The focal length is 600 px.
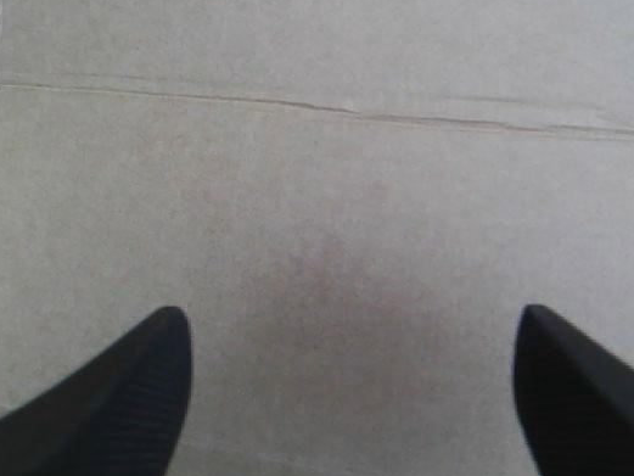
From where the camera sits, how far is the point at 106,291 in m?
0.197

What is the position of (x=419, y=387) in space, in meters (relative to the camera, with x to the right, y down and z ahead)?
(0.030, 0.044, 0.180)

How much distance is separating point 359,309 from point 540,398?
0.078 metres

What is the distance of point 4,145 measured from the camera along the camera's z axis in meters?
0.200

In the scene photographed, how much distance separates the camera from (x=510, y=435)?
17.5cm

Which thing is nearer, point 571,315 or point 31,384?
point 571,315

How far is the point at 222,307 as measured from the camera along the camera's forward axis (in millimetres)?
190

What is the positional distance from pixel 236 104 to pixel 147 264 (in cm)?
5.8

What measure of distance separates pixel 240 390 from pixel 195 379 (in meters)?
0.015

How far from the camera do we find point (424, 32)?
0.169m

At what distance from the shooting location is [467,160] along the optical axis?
6.67 inches

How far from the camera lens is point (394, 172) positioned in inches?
6.87

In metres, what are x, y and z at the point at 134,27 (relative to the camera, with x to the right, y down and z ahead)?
(-0.058, -0.067, 0.189)

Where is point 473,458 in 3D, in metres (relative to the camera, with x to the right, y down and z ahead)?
(0.045, 0.063, 0.178)

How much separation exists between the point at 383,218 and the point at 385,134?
0.025m

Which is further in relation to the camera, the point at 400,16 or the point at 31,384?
the point at 31,384

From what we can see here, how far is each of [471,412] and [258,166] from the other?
3.76 inches

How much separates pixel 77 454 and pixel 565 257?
0.134m

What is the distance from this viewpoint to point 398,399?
181 millimetres

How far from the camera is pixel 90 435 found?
0.083m
